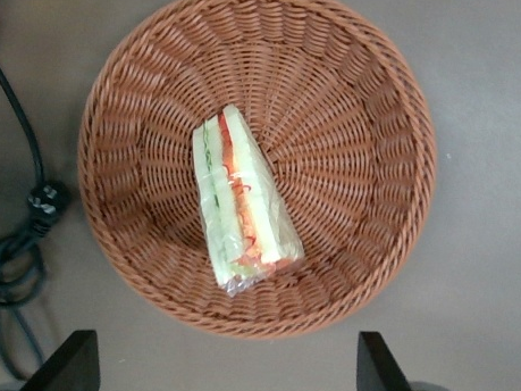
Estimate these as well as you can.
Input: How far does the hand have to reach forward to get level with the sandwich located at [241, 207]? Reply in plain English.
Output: The axial distance from the jaws to the sandwich located at [241, 207] is 16.0 centimeters.
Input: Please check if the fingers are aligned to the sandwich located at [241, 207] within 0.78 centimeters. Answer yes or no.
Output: No
